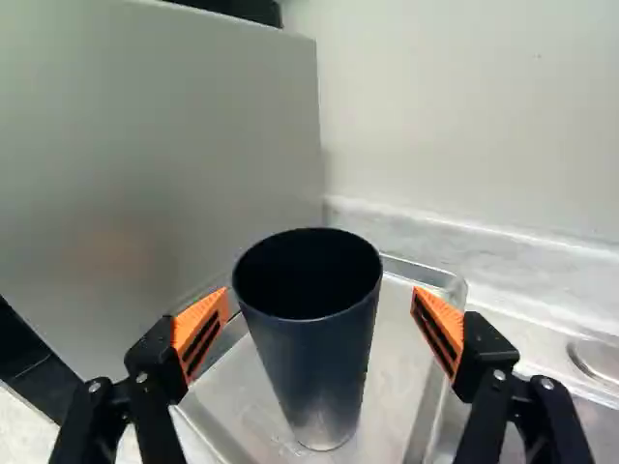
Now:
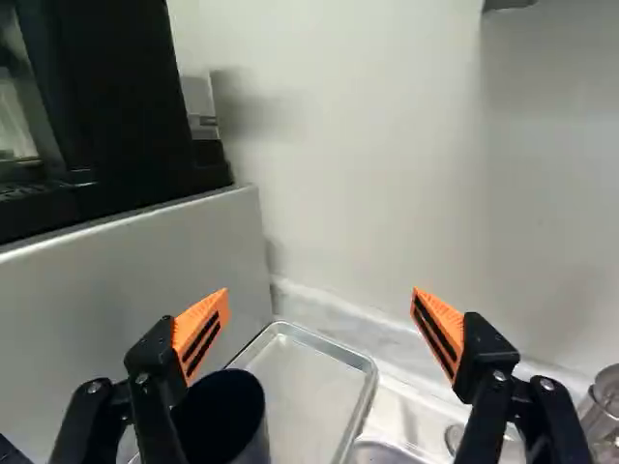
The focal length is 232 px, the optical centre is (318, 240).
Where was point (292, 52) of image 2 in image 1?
out of view
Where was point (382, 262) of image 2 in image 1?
[480, 144]
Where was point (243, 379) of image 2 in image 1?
[332, 240]
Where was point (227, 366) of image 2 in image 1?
hidden
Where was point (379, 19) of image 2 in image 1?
out of view
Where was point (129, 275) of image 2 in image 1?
[171, 96]
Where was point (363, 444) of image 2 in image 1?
hidden
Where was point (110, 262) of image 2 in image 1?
[147, 61]
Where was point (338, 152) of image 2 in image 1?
out of view
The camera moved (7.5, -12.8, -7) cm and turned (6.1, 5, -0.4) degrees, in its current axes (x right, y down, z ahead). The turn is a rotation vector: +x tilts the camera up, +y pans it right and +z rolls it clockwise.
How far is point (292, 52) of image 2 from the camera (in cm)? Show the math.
In image 1: out of view, so can't triangulate
Depth ≈ 34.7 cm
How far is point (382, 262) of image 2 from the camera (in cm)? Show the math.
In image 1: (480, 144)
Lens distortion: small
With the camera's turn undone = (480, 144) rotated by (-6.1, -5, 0.4) degrees = (447, 177)
Disparity in y = 177 - 262 = -85 px
Pixels from centre = 177 - 240 = -63 px
Depth = (focal length * move down - pixels from centre * move ahead) / disparity = (232 * (-12.8) - (-63) * (-7)) / (-85) = (-2969.6 - 441) / (-85) = -3410.6 / (-85) = 40.1 cm
